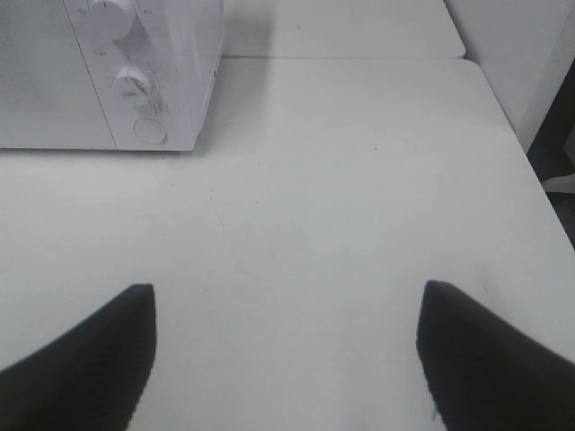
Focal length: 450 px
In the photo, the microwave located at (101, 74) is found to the left of the gripper.
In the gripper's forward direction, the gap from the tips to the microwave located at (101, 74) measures 38 cm.
